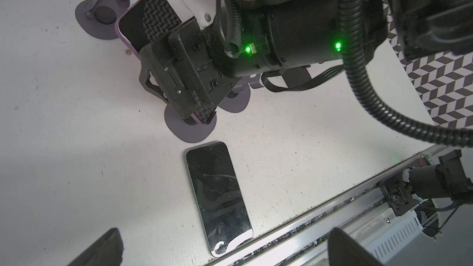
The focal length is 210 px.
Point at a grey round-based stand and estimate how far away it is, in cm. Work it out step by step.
Location: (189, 133)
Opposite edges: (165, 122), (212, 129)
Apparent span = sqrt((212 - 165)^2 + (129 - 122)^2) = 48 px
Actual span ≈ 7.8 cm
Depth = focal length * actual span / apparent span = 210 * 7.8 / 48 = 34.1 cm
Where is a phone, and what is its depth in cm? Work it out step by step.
Location: (224, 213)
Opposite edges: (197, 205), (240, 192)
Apparent span = sqrt((240 - 197)^2 + (205 - 192)^2) = 45 px
Actual span ≈ 7.1 cm
Depth = focal length * actual span / apparent span = 210 * 7.1 / 45 = 33.1 cm
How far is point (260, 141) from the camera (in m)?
0.378
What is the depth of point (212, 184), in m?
0.320
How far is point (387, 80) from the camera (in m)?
0.592
